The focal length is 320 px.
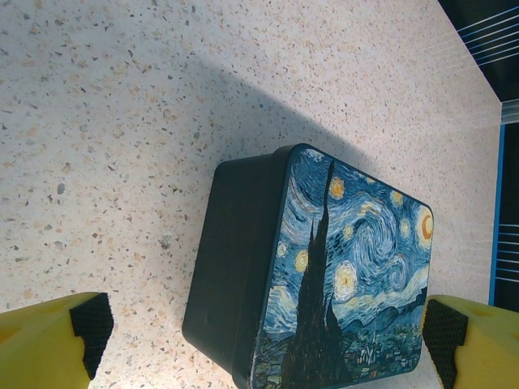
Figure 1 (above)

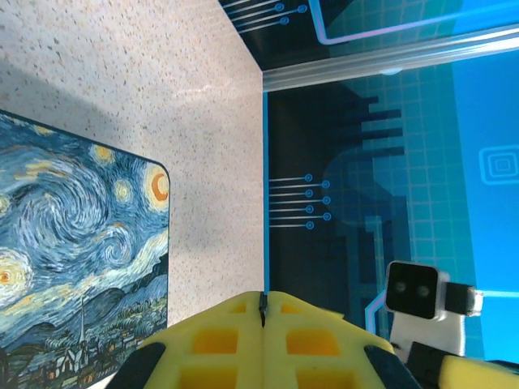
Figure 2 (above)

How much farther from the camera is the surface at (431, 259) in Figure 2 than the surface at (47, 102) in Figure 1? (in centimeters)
47.6 centimeters
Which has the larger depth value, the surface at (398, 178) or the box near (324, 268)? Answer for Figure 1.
the surface at (398, 178)
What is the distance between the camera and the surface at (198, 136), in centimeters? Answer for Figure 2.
about 43.6 centimeters
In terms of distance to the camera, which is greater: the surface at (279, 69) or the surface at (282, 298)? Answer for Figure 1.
the surface at (279, 69)
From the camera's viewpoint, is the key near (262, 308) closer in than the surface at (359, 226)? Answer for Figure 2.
yes
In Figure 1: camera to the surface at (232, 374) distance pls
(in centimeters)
about 15.1 centimeters
